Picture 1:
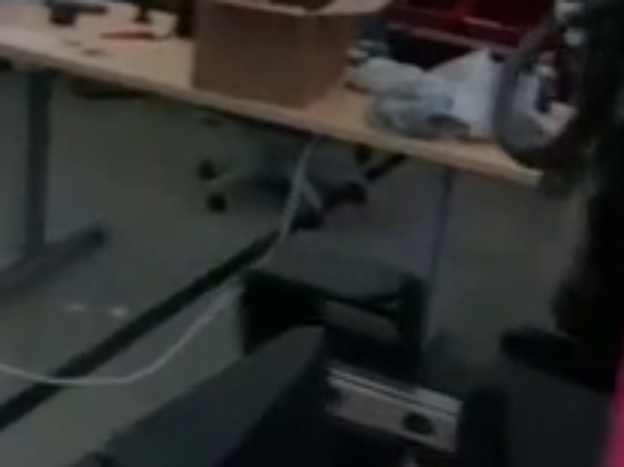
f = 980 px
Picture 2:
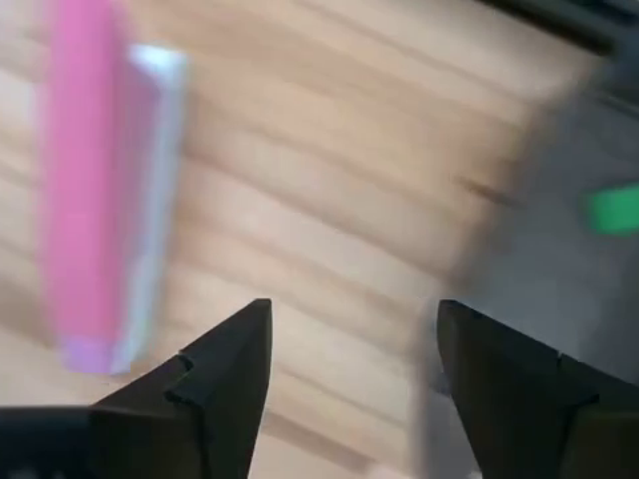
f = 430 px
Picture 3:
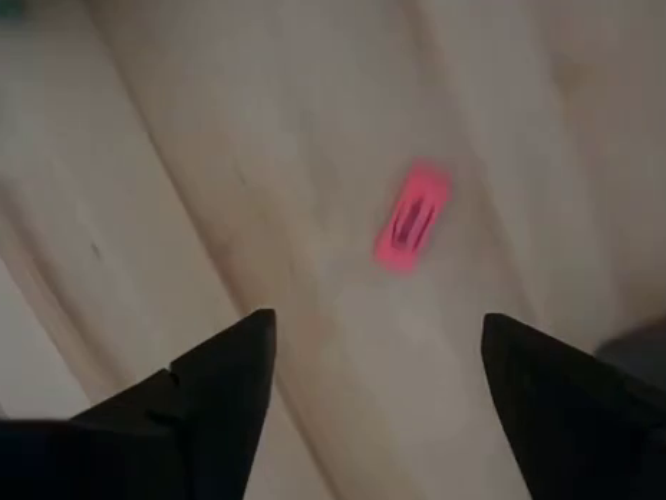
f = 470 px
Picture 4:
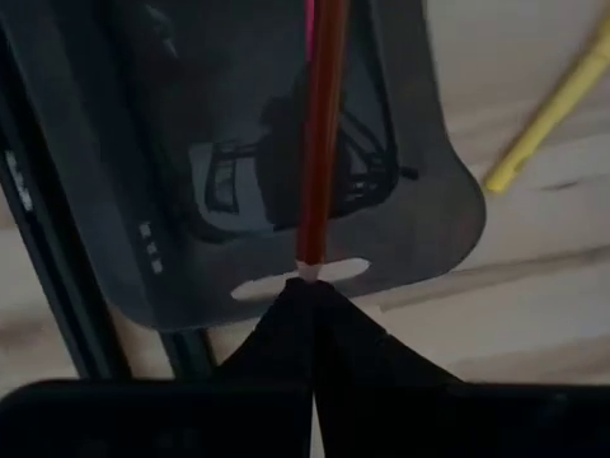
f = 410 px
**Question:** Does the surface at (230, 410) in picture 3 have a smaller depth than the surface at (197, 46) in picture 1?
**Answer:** yes

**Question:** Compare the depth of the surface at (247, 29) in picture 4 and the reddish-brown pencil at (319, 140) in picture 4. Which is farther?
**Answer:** the surface at (247, 29) in picture 4

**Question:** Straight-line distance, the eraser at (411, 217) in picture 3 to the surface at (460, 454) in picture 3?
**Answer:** 0.14 m

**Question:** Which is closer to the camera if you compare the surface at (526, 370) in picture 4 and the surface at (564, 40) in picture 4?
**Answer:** the surface at (564, 40) in picture 4

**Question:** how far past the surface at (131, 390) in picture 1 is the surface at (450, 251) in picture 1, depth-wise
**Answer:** 0.88 m

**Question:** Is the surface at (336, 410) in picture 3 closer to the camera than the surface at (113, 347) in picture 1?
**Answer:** yes

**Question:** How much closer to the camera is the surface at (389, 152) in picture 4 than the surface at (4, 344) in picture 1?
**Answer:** 2.52 m

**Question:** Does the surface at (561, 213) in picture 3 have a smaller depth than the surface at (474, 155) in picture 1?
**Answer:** yes

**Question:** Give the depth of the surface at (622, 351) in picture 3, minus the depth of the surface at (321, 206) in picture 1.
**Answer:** -3.51 m

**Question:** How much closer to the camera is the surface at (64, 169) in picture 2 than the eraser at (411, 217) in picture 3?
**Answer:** 0.06 m

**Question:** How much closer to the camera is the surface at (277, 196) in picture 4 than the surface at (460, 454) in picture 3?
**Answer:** 0.04 m

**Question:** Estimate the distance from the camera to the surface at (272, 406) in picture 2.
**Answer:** 0.25 m

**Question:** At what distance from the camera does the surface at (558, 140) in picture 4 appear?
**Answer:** 0.22 m

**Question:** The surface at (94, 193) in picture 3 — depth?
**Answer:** 0.23 m

